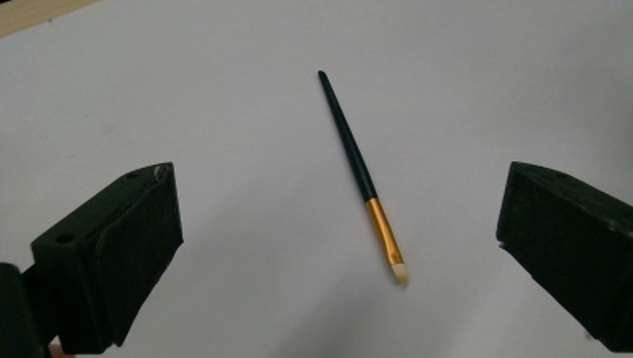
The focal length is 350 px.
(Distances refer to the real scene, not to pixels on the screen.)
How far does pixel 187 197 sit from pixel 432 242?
0.129 metres

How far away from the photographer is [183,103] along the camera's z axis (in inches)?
8.89

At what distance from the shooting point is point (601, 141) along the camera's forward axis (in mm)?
218

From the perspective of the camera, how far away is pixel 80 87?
231 millimetres

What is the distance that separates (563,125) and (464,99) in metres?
0.064

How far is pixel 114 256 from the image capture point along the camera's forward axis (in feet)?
0.211

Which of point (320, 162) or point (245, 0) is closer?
point (320, 162)

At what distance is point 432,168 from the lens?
7.94 inches

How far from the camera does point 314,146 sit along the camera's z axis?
0.208 metres

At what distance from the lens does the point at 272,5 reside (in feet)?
0.975

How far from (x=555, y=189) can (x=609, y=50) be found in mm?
291

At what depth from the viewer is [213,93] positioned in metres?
0.231

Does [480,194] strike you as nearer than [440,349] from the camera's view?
No

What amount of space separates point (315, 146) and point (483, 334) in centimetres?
12.8

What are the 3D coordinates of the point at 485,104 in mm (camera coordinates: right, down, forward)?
(114, -50, 234)

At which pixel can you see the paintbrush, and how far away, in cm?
(362, 171), 19.1 cm

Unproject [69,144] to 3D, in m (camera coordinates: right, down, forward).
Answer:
(-0.146, -0.020, 0.202)

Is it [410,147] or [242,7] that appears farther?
[242,7]
